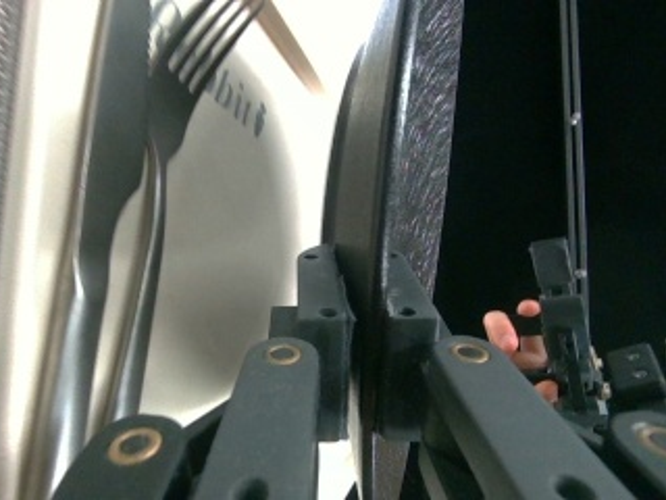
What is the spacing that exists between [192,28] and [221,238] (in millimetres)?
78

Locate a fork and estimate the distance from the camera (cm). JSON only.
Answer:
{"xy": [182, 63], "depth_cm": 15.0}

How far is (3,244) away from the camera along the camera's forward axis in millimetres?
88

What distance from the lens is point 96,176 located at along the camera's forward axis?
112 mm

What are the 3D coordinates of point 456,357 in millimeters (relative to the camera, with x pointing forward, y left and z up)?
(73, -20, -17)

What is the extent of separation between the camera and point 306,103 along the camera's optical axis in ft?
0.93

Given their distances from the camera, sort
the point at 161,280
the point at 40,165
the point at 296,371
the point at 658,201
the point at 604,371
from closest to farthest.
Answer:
the point at 296,371
the point at 40,165
the point at 161,280
the point at 604,371
the point at 658,201

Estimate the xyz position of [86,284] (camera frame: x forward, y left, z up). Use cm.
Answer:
(11.0, 6.2, -0.9)

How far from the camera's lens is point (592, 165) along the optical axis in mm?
970

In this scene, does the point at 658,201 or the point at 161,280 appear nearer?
the point at 161,280

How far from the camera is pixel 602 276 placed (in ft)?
3.11

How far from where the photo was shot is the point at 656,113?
0.90 metres

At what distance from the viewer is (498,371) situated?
6.9cm

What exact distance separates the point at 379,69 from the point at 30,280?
0.09m

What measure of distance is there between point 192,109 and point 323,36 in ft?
0.63

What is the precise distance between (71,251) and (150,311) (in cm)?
3.6

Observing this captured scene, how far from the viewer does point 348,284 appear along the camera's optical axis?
0.313 feet

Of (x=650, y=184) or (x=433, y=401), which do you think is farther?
(x=650, y=184)
